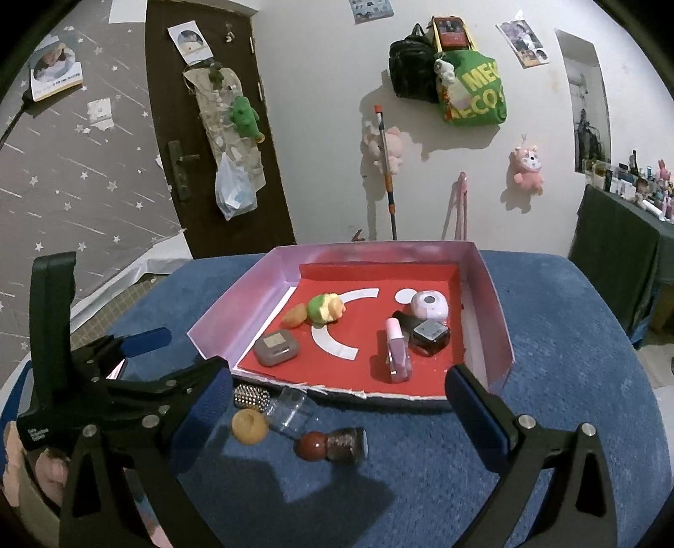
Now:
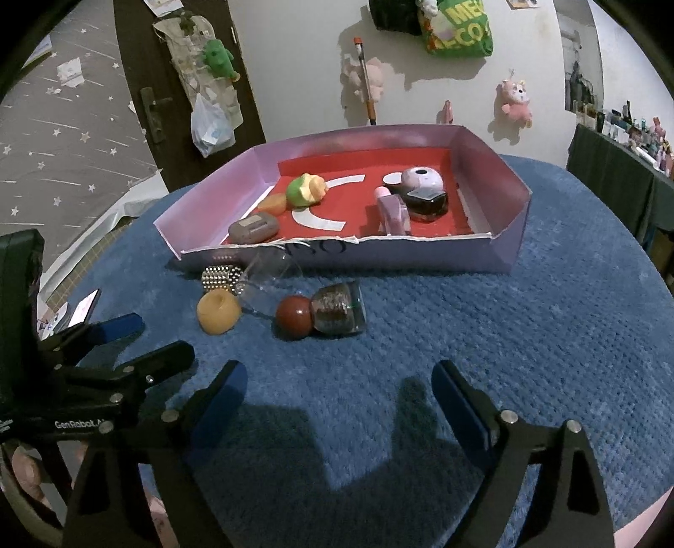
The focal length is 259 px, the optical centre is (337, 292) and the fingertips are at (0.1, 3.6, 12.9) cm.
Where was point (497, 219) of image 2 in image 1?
[492, 361]
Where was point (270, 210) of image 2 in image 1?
[291, 323]
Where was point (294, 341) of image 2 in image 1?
[311, 461]
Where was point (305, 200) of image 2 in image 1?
[323, 320]
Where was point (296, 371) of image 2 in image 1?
[312, 485]
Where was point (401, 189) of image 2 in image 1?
[409, 319]
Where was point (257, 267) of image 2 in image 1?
[283, 402]
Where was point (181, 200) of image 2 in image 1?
[211, 309]
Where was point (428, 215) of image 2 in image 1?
[430, 350]
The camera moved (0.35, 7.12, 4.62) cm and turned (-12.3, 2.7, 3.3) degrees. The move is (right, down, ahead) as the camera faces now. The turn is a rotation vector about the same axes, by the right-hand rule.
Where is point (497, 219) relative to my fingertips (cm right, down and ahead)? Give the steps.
Match in image 1: (492, 361)
Lens distortion: too large to triangulate
Depth: about 18.7 cm
Right of the camera: about 13.9 cm
Down from the camera: about -6.3 cm
From the fingertips = (right, down, depth) - fingertips = (13.9, -6.3, 18.7) - (0.1, 3.6, 12.9) = (13.8, -9.9, 5.8) cm
Is that point where the fingertips would close? no
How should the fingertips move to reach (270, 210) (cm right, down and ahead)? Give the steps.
Match in image 1: (291, 323)
Lens distortion: too large to triangulate
Depth: about 28.5 cm
Right of the camera: about -7.9 cm
Down from the camera: about -9.6 cm
From the fingertips = (right, down, depth) - fingertips = (-7.9, -9.6, 28.5) - (0.1, 3.6, 12.9) = (-8.0, -13.2, 15.6) cm
Is that point where the fingertips would close? no
